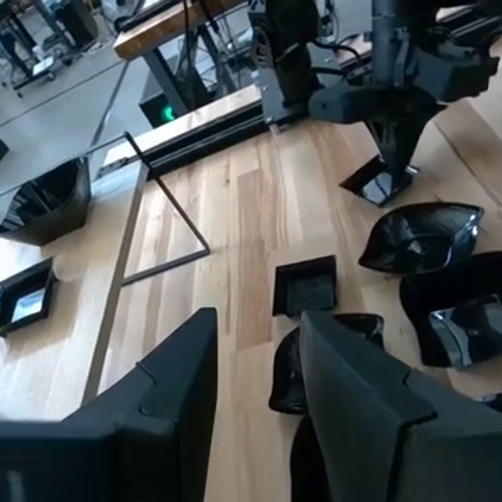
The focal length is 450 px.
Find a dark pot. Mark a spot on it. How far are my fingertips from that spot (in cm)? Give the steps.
Where the fingertips would meet: at (266, 334), depth ≈ 11.0 cm
Dark pot: at (480, 313), depth ≈ 36.4 cm
Forward = object depth - fingertip depth = 36.4 - 11.0 = 25.4 cm
Right of the fingertips ≈ 19.7 cm
Down from the fingertips ≈ 2.8 cm
Straight-line distance = sqrt(forward^2 + right^2 + down^2) = sqrt(25.4^2 + 19.7^2 + 2.8^2) = 32.3 cm
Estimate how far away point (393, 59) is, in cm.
40.6
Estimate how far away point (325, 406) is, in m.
0.088
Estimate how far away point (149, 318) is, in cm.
55.9
